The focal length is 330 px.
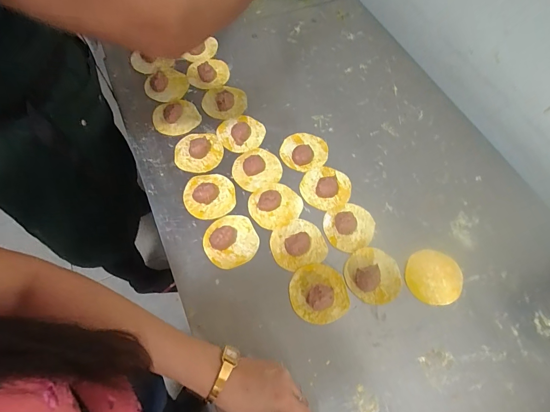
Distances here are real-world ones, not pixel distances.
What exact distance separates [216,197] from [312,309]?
227mm

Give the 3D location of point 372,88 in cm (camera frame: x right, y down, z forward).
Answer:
(19.6, -23.6, 66.2)

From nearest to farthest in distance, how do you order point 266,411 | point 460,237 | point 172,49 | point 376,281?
point 266,411 < point 172,49 < point 376,281 < point 460,237

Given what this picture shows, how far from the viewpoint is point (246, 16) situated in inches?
29.37

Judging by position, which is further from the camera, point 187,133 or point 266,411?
point 187,133

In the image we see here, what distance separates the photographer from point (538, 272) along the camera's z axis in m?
0.49

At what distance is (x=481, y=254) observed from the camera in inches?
19.80

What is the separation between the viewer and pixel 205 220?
0.52 meters

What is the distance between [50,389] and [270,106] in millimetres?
541

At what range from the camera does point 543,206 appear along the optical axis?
22.22 inches

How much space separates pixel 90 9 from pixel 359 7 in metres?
0.62

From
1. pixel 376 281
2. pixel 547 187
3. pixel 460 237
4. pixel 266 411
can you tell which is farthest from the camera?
pixel 547 187

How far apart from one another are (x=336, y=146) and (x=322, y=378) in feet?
1.24

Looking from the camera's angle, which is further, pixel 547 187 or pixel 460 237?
pixel 547 187

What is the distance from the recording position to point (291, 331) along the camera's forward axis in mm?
446

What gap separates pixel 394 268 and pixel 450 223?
5.01 inches

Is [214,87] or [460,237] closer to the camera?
[460,237]

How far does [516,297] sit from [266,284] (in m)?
0.36

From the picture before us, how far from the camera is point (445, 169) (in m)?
0.58

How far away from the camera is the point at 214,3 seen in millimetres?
366

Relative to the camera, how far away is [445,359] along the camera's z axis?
0.44 metres

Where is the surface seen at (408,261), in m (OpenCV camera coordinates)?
(0.199, 0.083, 0.493)

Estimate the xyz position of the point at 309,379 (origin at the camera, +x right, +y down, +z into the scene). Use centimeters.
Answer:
(4.4, 22.1, 42.1)
